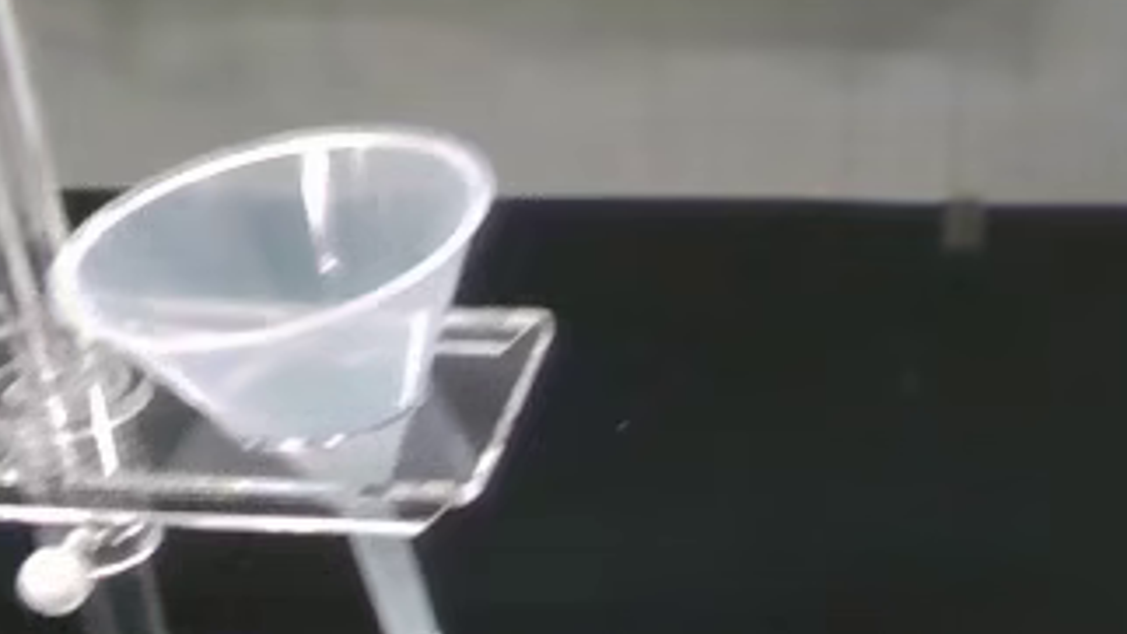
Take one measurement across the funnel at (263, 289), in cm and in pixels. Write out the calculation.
True size ≈ 6.9 cm
Edges: (200, 411), (347, 132)
Size in pixels = √((347 − 200)² + (411 − 132)²) = 315 px
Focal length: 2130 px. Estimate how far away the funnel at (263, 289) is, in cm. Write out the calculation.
Depth = focal length × true size / size in pixels = 2130 × 6.9 / 315 = 46.7 cm
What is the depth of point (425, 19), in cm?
133.6
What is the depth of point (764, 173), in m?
1.369
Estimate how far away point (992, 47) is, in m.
1.303
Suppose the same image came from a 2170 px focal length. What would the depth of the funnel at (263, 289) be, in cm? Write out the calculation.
Depth = focal length × true size / size in pixels = 2170 × 6.9 / 315 = 47.5 cm
